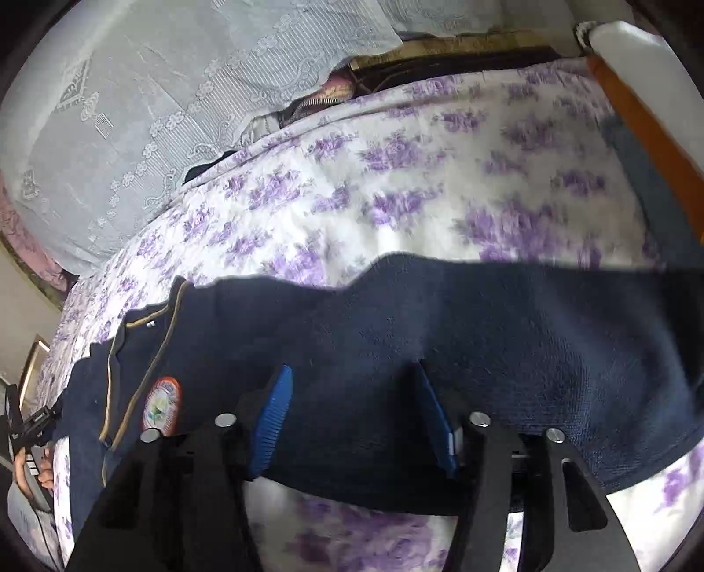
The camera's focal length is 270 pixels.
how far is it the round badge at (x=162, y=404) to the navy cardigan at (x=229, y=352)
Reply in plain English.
The round badge at (x=162, y=404) and the navy cardigan at (x=229, y=352) sit about 6.9 cm from each other.

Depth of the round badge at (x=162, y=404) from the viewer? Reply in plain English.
The estimated depth of the round badge at (x=162, y=404) from the camera is 14.3 cm.

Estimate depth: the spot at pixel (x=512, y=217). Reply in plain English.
In camera coordinates, the spot at pixel (x=512, y=217) has a depth of 14.2 cm.

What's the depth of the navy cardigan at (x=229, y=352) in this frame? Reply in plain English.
Looking through the camera, the navy cardigan at (x=229, y=352) is about 15.2 cm away.

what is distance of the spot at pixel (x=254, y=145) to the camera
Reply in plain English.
The camera is separated from the spot at pixel (x=254, y=145) by 35.9 cm.

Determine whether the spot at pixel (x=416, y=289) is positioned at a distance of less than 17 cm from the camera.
yes

